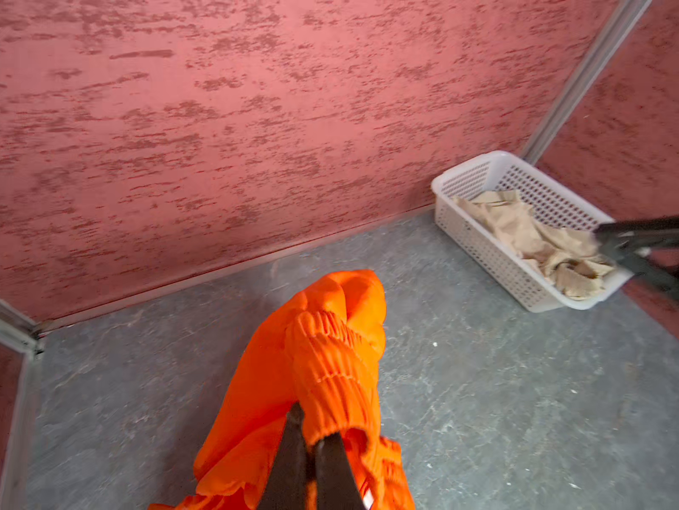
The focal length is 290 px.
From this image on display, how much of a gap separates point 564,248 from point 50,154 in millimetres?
911

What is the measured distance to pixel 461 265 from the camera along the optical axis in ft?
2.201

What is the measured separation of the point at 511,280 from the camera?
23.79 inches

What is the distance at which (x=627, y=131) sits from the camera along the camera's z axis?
2.157 feet

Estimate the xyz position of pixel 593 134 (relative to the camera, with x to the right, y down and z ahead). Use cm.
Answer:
(56.5, -25.4, 70.6)

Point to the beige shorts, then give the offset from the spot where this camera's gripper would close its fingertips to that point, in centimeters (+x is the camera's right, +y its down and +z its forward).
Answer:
[536, 239], offset (43.9, -8.3, 58.5)

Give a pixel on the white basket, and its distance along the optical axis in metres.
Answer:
(479, 247), 0.630 metres

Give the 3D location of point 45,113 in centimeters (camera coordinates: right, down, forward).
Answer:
(-33.2, -15.0, 28.8)

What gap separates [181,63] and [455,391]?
600 millimetres

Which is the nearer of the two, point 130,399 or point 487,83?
point 130,399

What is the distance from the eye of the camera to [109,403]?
42.1 centimetres

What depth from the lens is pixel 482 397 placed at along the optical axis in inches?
20.06

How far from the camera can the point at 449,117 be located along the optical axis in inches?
23.17

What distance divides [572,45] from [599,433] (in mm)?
658

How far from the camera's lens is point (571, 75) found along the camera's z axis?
2.221ft

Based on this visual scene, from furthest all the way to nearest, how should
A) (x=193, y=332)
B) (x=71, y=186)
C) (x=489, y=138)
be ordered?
(x=489, y=138), (x=193, y=332), (x=71, y=186)

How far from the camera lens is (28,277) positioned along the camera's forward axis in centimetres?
41.6

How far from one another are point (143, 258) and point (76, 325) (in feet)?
0.556

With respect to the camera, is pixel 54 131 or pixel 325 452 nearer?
pixel 325 452
